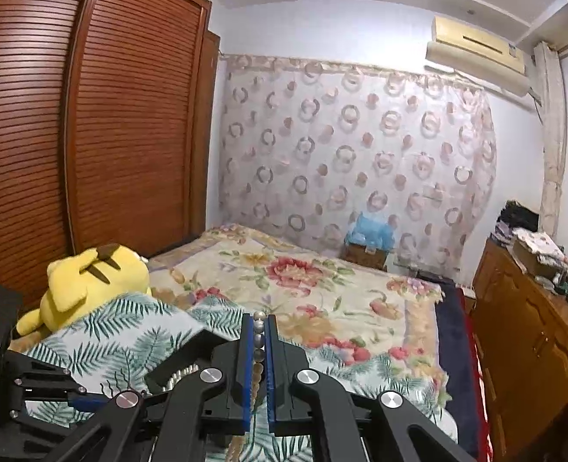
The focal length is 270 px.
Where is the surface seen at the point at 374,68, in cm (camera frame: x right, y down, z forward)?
(71.9, -126.0, 172.2)

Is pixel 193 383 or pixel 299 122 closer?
pixel 193 383

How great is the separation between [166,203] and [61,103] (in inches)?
29.42

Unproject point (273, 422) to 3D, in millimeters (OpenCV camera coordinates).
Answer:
(-2, 53, 61)

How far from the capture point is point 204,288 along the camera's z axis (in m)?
1.034

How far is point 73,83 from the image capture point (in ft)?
1.986

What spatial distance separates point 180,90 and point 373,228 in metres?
1.627

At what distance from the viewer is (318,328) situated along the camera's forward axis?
900mm

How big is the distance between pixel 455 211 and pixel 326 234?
3.566ft

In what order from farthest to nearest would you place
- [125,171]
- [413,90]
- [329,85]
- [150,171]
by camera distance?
[329,85] > [413,90] > [150,171] > [125,171]

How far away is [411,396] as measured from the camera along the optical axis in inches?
23.28

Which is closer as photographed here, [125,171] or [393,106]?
[125,171]

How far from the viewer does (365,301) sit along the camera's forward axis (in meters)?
1.120

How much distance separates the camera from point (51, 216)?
0.692 metres

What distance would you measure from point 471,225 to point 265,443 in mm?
2128

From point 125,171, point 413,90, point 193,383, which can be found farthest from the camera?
point 413,90

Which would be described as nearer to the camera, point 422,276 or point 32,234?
point 32,234

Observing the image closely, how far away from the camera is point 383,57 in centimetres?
168.4

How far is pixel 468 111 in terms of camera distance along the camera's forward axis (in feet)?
5.038

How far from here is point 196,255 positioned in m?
1.209

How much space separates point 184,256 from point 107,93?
2.622ft

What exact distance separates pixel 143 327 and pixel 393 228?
6.408 feet

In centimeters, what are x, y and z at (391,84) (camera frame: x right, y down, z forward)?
(83.5, -112.6, 171.7)
